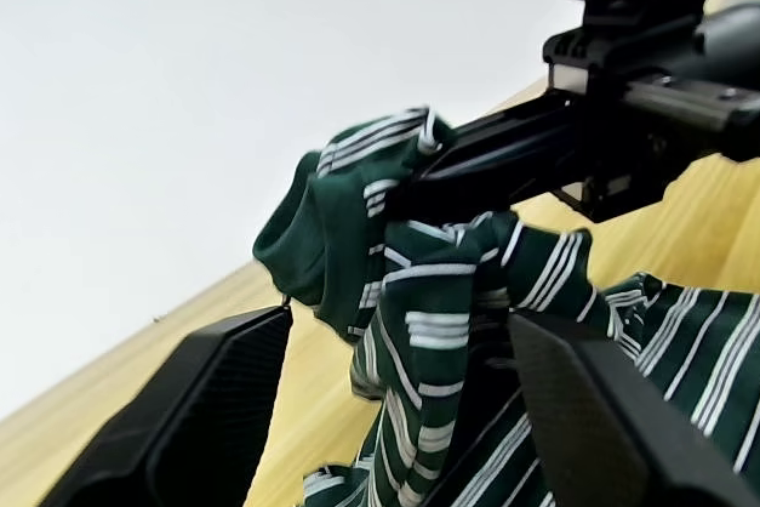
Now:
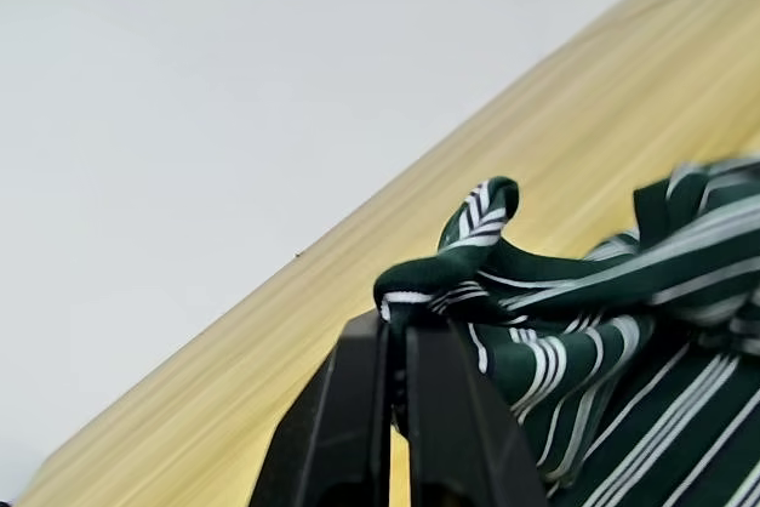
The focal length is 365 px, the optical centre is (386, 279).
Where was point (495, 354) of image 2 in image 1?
on the gripper
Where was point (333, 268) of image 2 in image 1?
hidden
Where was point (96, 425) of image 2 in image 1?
out of view
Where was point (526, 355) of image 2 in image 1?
on the gripper
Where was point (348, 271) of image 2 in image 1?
hidden
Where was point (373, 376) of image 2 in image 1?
on the gripper
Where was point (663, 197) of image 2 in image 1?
moved
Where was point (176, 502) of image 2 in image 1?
out of view
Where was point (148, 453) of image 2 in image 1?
out of view
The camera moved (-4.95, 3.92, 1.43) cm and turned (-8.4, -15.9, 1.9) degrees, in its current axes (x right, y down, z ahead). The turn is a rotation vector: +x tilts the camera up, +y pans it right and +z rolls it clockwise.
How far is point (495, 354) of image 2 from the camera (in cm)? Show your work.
Same point in image 1: it moves with the camera, so can't triangulate
Depth: about 10.1 cm
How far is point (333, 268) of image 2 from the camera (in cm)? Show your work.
Same point in image 1: hidden, so can't triangulate
Depth: about 60.4 cm
